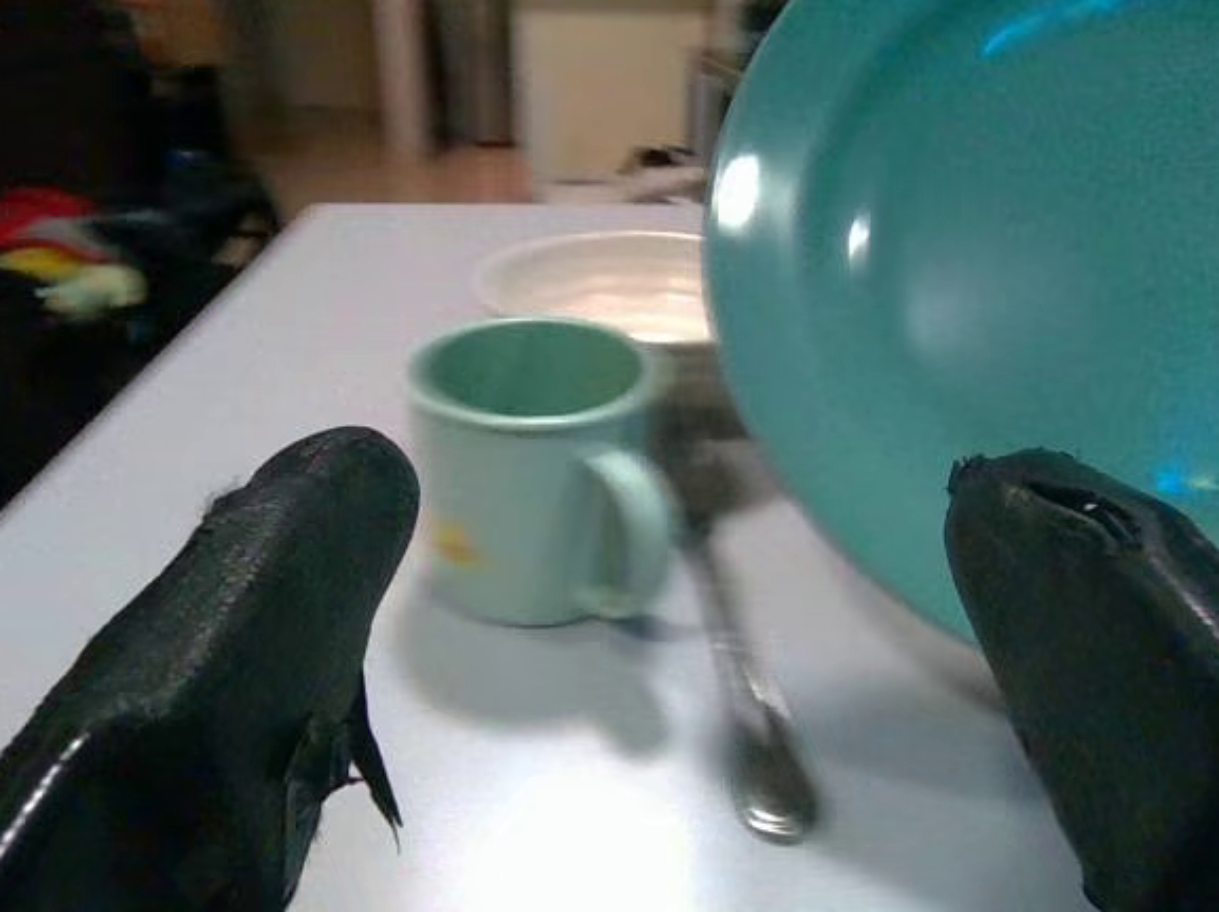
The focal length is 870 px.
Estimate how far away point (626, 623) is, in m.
0.288
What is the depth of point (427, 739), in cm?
24.7
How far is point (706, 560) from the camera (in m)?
0.316
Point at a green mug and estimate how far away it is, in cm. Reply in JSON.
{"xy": [550, 516], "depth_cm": 25.5}
